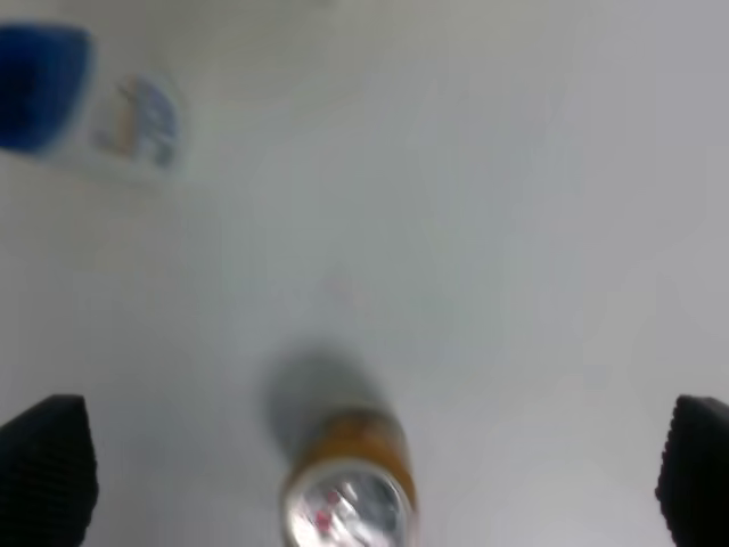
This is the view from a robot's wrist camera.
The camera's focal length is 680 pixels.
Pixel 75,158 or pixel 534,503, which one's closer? Between pixel 534,503 and pixel 75,158, the one more in the foreground is pixel 75,158.
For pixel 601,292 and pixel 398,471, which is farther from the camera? In this photo, of pixel 601,292 and pixel 398,471, the more distant one is pixel 601,292.
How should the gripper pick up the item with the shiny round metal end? Grip it gently around its sides so it doesn't get dented.
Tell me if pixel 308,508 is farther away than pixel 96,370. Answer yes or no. no
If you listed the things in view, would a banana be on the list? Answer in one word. No
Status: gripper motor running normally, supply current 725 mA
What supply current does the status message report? 725 mA
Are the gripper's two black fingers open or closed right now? They are open, with a wide gap between them.
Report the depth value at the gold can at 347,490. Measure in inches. The estimated depth of the gold can at 347,490 from the camera is 11.9in.
